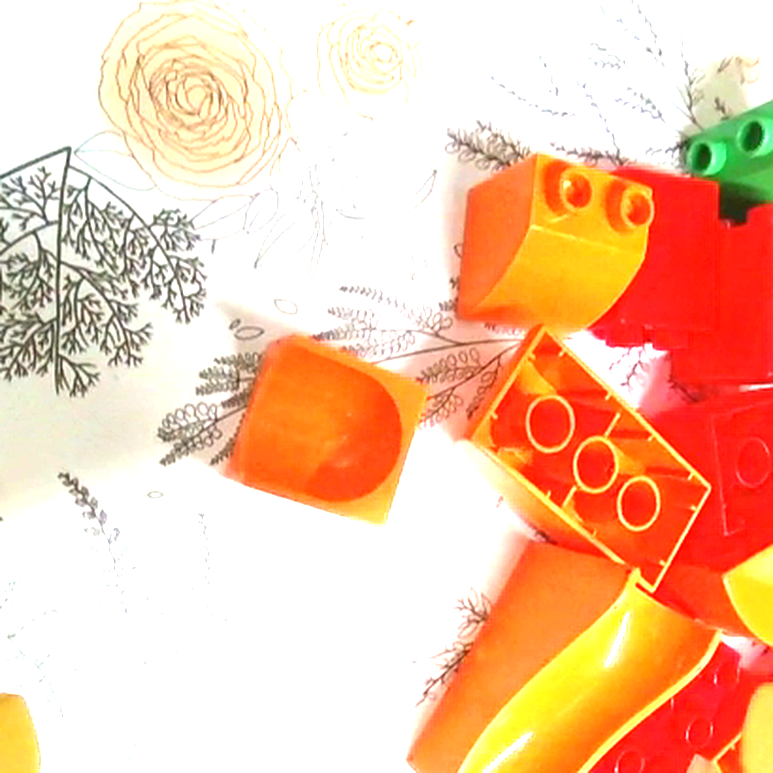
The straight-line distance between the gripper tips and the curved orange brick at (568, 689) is 8 centimeters.
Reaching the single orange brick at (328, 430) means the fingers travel 1 centimeter left, 1 centimeter up and 7 centimeters forward.
